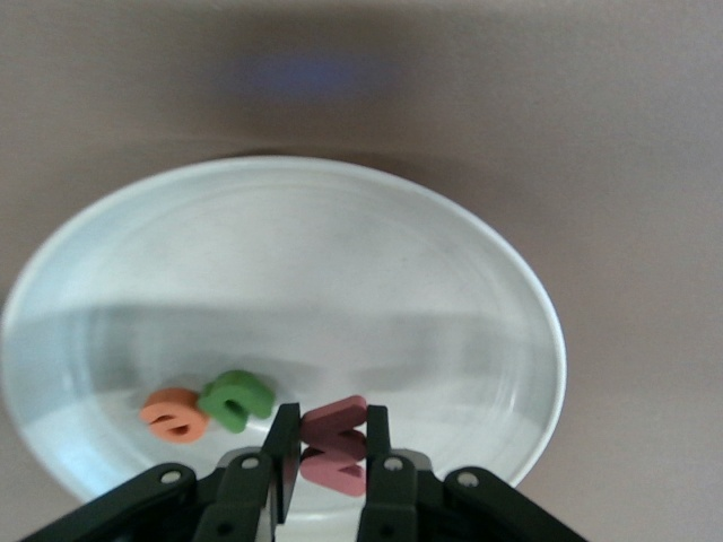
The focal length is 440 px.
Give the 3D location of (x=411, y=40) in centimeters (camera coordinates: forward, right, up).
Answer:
(12.4, 1.4, 6.6)

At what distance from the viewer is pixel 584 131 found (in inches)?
5.43

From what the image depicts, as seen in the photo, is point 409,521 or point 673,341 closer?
point 409,521

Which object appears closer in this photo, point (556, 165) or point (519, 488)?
point (556, 165)

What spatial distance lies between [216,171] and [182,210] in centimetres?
2.9

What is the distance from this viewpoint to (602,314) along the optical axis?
17.3cm

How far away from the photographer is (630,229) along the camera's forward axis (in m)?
0.155

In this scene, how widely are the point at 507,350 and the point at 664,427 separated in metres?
0.106

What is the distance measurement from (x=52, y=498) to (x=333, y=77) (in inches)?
9.62

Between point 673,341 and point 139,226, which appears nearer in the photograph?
point 139,226

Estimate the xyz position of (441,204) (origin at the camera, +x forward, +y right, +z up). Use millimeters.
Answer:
(120, 21, 19)

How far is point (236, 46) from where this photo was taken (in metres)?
0.123

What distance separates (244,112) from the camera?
13.2cm

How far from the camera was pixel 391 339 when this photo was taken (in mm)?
170

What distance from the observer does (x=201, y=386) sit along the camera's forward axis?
0.589 ft

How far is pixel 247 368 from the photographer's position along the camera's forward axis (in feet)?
0.577

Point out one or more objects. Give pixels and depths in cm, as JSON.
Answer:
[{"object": "beige plate", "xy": [374, 272], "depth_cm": 15.6}]

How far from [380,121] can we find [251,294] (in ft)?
0.247
